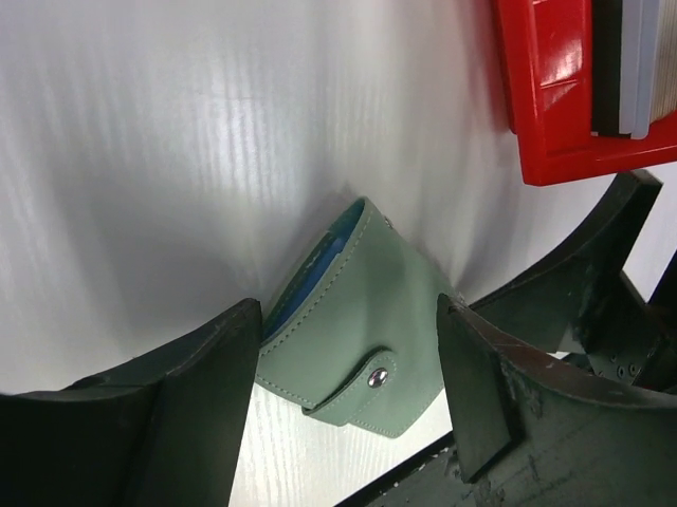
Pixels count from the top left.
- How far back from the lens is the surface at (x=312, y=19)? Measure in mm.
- 129 mm
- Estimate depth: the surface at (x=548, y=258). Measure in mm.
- 204 mm
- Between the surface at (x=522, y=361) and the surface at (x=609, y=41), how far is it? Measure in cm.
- 13.5 cm
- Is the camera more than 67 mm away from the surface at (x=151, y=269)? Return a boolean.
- True
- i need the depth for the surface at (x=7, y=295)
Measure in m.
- 0.104 m
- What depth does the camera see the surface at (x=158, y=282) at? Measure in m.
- 0.126 m
